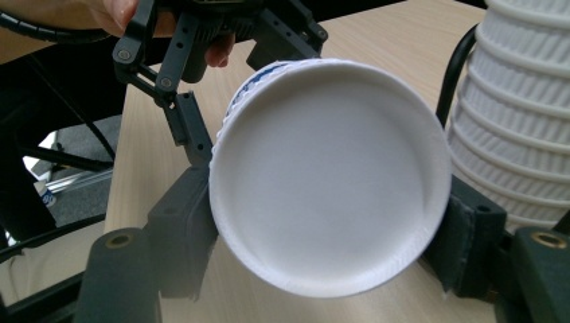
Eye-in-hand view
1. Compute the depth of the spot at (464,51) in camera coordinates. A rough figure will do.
approximately 14 cm
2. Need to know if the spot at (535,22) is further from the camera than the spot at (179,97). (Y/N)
N
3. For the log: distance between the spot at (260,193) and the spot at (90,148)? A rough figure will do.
approximately 157 cm
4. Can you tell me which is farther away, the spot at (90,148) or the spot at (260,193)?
the spot at (90,148)
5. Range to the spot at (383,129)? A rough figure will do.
approximately 7 cm
